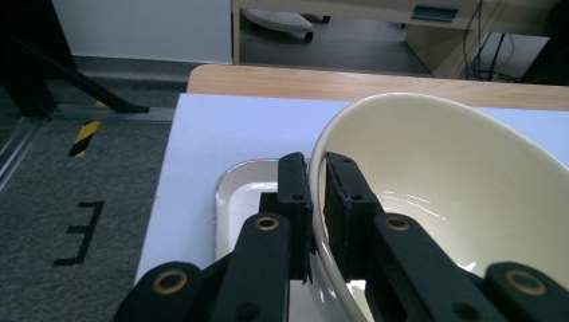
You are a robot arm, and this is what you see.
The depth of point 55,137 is 1029 millimetres.
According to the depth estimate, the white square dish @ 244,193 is 213 millimetres from the camera.
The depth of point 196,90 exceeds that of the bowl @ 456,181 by 186 millimetres.
